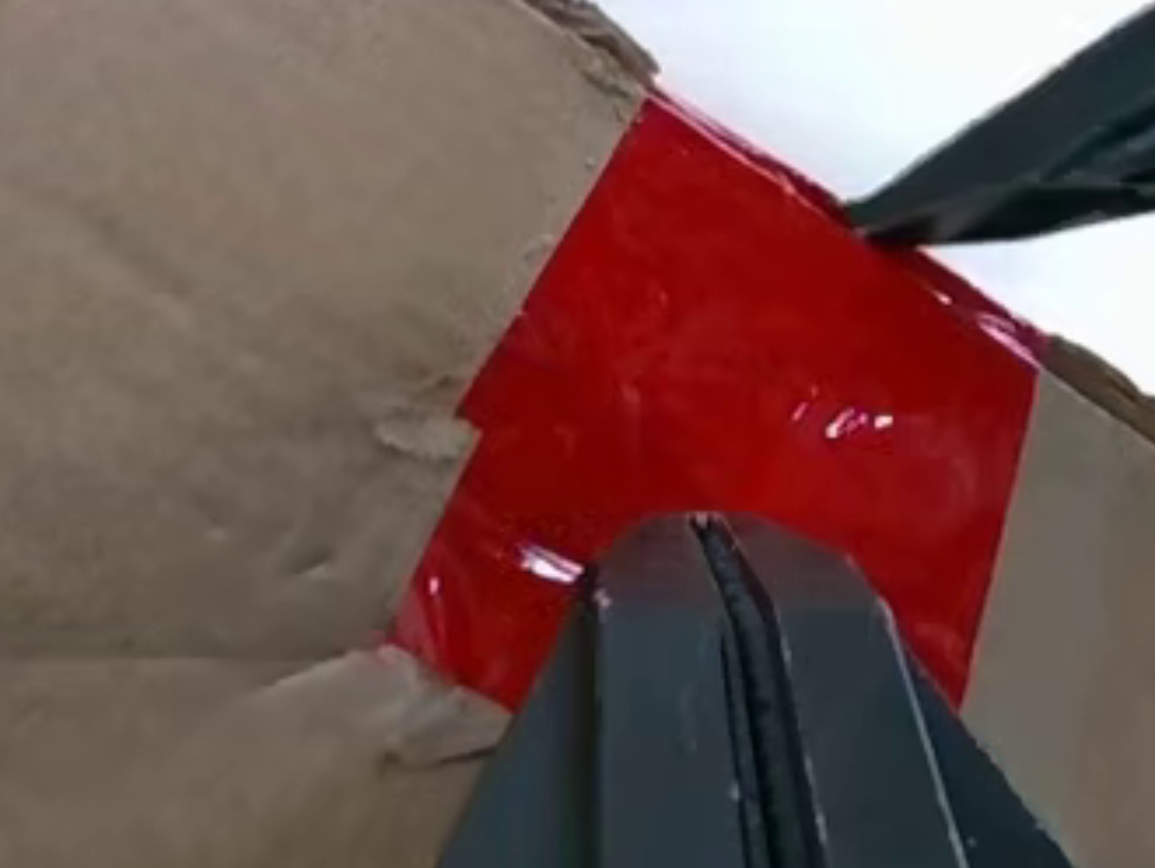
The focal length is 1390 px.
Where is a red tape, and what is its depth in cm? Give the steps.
Pixel: (729, 386)
Edge pixels: (490, 350), (977, 626)
Span in the image = √((977 - 490)² + (626 - 350)²) = 560 px
Actual span ≈ 4.8 cm
Depth = focal length · actual span / span in the image = 1390 · 4.8 / 560 = 11.9 cm
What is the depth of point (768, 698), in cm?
6.9
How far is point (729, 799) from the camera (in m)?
0.063
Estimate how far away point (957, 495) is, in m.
0.123
